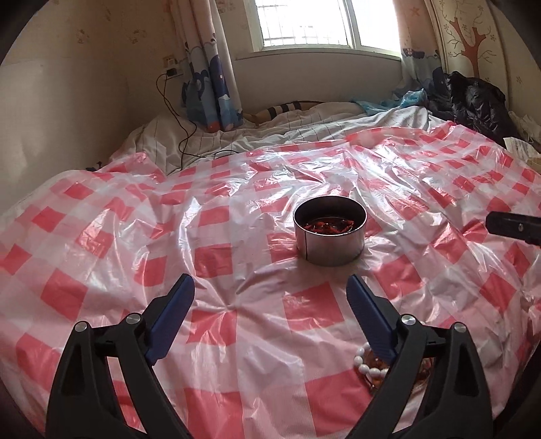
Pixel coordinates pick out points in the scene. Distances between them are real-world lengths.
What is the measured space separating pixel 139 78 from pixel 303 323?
1350 mm

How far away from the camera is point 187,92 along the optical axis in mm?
857

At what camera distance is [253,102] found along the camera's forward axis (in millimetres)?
997

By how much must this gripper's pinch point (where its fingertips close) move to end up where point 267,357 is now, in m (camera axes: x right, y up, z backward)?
(-0.001, -0.092, -0.032)

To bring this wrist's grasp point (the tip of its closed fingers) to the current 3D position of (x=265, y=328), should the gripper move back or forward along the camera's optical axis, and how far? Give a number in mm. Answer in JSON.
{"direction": "forward", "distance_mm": 65}

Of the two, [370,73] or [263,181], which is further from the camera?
[370,73]

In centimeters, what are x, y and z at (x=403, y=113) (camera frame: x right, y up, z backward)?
(65.0, 51.5, -75.1)

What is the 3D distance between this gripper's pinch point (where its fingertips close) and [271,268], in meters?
0.14

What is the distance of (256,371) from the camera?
0.488 feet

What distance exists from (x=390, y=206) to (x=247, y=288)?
0.864 feet

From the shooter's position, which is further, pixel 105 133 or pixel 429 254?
pixel 105 133

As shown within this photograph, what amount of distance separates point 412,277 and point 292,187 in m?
0.30

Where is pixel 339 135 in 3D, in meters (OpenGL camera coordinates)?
(0.263, 0.314, -0.695)

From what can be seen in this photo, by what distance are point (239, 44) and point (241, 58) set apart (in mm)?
102

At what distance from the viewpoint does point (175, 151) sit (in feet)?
2.34

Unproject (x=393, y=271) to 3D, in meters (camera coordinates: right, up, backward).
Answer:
(0.152, -0.062, -0.216)

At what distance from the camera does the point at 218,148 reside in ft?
2.56

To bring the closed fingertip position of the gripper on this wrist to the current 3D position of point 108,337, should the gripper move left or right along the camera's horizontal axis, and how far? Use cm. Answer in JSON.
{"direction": "left", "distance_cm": 6.1}

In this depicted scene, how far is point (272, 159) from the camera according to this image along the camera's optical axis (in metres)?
0.60

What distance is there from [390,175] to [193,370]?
0.49m

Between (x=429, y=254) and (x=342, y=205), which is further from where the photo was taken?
(x=342, y=205)

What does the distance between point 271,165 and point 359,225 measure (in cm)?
35.5

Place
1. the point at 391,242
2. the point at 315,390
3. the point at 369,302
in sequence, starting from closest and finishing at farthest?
1. the point at 369,302
2. the point at 315,390
3. the point at 391,242

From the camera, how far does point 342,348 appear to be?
15.7 cm

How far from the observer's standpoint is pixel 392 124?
0.70 meters

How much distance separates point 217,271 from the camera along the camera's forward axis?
273mm

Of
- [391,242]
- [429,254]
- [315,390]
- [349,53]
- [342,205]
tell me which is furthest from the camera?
[349,53]
